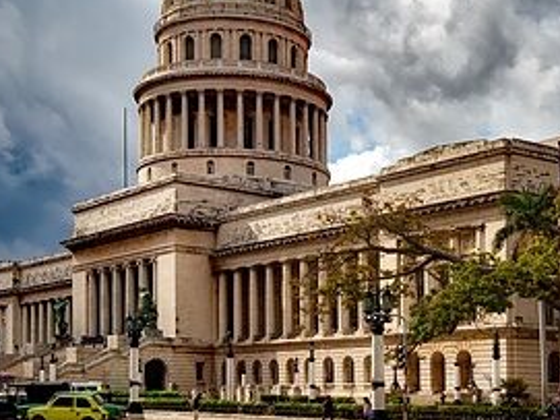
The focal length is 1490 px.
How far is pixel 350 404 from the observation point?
76.6 meters

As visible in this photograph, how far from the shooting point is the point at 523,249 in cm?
6846

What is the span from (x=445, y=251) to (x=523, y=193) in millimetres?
6104

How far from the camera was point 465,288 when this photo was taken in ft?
220

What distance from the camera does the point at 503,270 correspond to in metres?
65.1

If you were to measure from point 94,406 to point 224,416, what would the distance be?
18.3m

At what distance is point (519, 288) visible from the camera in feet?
213

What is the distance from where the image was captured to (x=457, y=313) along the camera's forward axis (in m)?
68.2

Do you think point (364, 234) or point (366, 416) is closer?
point (366, 416)

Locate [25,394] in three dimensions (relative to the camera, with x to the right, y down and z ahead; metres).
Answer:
(-10.94, 7.92, 64.54)

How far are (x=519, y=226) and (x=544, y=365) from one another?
10.1m

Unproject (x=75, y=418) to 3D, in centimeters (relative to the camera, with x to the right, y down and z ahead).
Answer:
(-803, 821, 5883)

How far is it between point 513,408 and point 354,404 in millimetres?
15656

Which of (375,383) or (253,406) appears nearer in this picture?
(375,383)

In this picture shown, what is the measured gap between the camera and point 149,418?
243 feet

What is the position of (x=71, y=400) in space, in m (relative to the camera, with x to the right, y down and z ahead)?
(-8.25, 7.52, 59.21)

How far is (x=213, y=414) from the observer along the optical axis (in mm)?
78303

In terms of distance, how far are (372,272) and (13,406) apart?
1839 cm

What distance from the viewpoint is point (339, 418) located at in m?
72.4

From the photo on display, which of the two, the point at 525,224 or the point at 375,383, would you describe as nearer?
the point at 375,383

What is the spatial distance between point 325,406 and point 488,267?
981 cm
